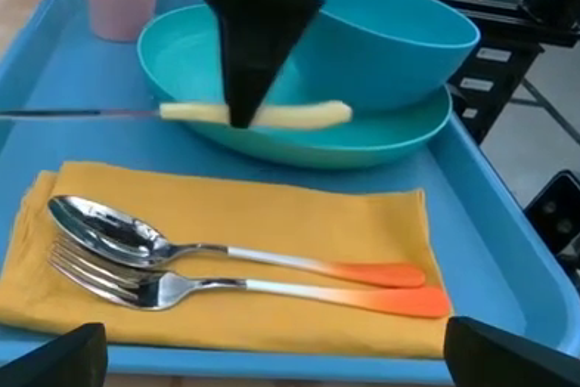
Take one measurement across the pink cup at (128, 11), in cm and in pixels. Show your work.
True span ≈ 5.9 cm
Opposite edges: (89, 11), (154, 11)
Span in the image = 154 - 89 = 65 px
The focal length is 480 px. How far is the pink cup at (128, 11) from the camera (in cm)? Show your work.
Depth = focal length × true span / span in the image = 480 × 5.9 / 65 = 43.6 cm
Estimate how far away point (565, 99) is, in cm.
287.4
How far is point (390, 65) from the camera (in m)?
0.314
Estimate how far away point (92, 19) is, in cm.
44.9
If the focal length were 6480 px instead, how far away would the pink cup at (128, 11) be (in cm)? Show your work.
Depth = focal length × true span / span in the image = 6480 × 5.9 / 65 = 588.2 cm
